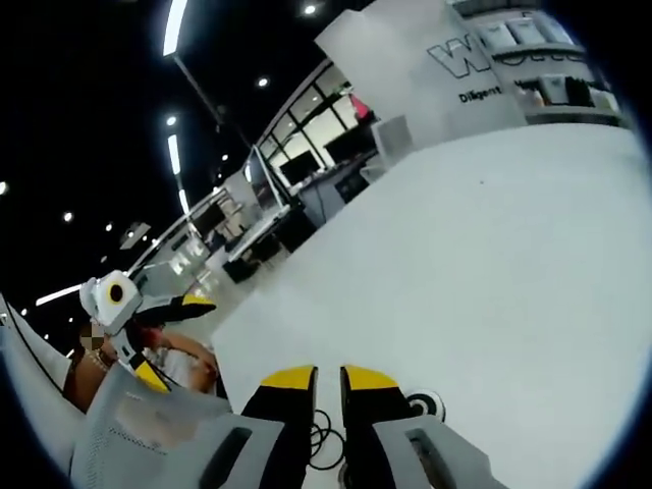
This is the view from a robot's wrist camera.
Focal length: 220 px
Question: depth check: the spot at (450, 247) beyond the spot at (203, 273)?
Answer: no

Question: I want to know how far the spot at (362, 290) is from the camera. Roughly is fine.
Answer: 12 inches

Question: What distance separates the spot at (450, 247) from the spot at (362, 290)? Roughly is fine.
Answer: 6 inches

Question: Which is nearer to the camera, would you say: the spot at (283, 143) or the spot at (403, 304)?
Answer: the spot at (403, 304)

